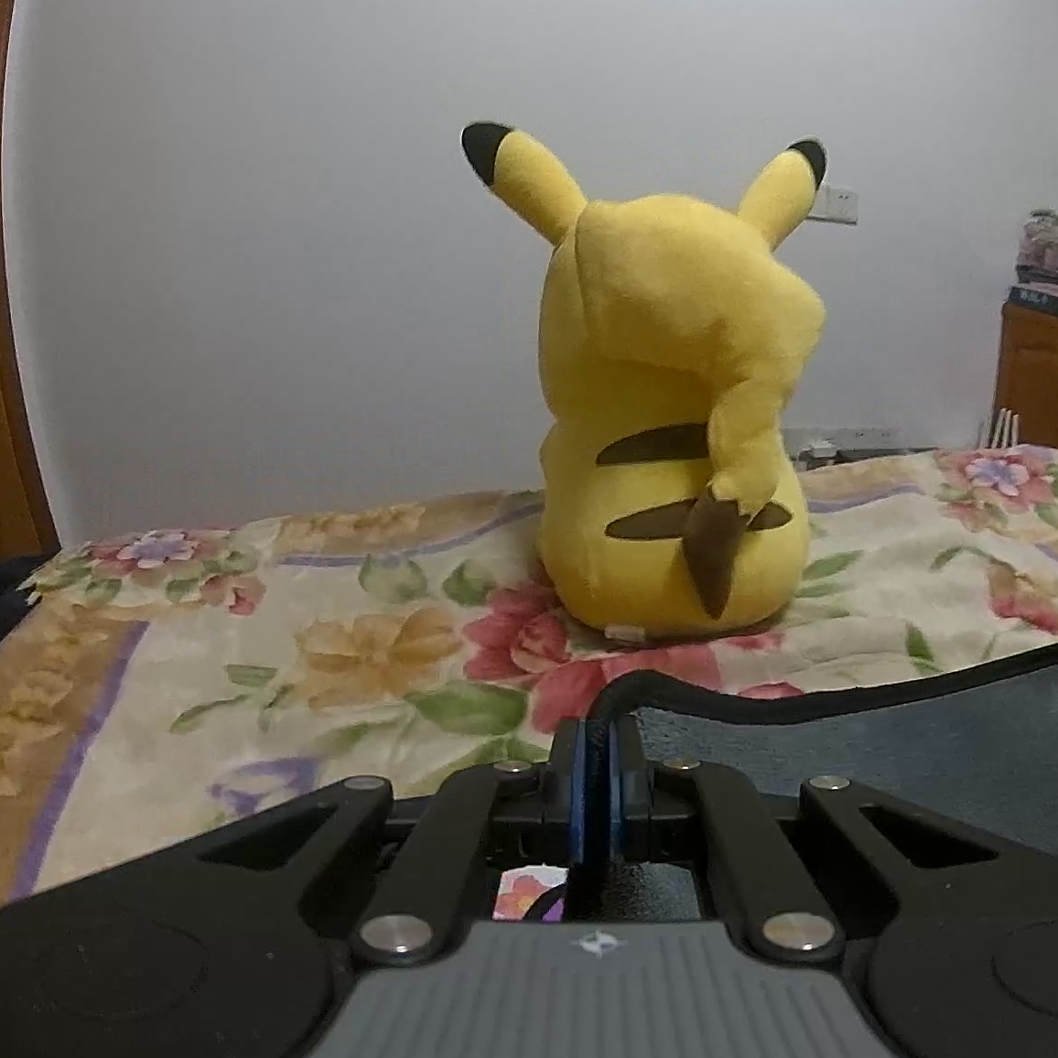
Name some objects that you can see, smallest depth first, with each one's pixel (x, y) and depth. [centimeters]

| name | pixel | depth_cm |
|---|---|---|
| yellow Pikachu plush toy | [674, 343] | 44.6 |
| white wall socket | [833, 203] | 136.0 |

